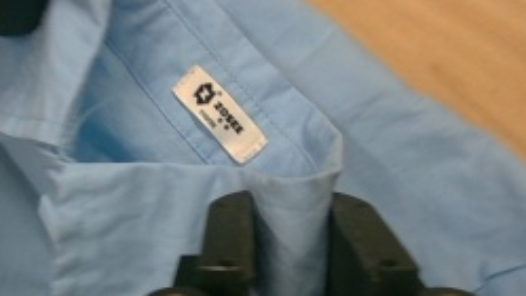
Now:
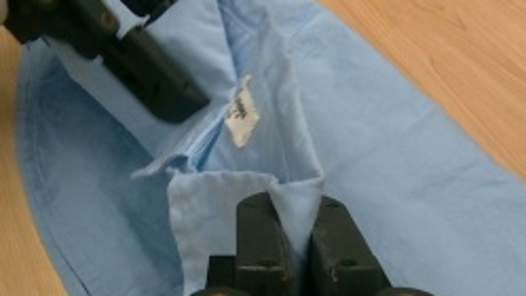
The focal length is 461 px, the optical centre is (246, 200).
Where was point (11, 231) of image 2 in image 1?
out of view
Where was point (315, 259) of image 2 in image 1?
on the gripper
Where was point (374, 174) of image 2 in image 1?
hidden
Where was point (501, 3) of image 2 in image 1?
out of view
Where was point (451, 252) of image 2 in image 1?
hidden
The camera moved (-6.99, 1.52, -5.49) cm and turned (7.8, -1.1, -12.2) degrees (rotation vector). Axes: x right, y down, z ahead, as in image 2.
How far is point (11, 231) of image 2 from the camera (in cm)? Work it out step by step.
Match in image 1: out of view, so can't triangulate
Depth ≈ 21.4 cm
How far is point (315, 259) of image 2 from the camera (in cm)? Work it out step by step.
Match in image 1: it moves with the camera, so can't triangulate
Depth ≈ 8.4 cm
